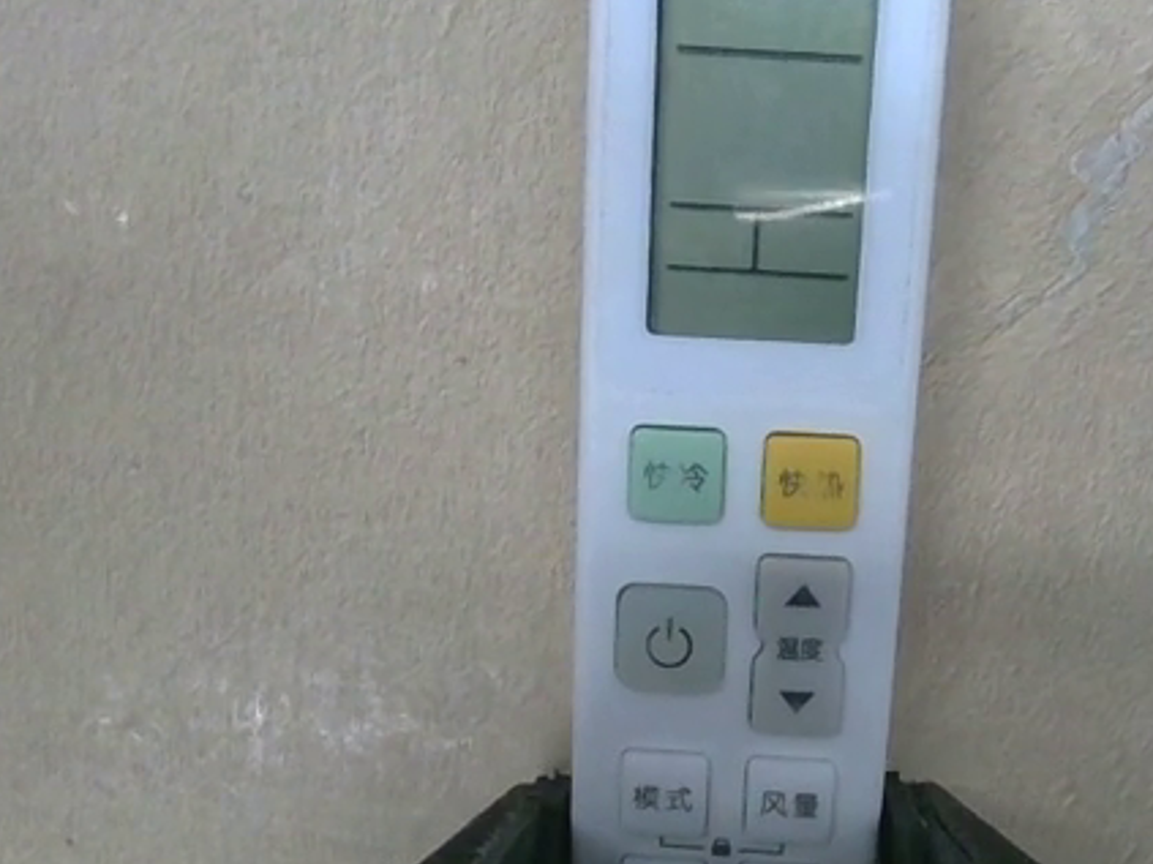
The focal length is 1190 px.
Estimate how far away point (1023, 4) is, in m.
0.132
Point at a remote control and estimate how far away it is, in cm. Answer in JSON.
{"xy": [767, 17], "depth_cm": 11.6}
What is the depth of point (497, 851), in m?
0.115
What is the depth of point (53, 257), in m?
0.140
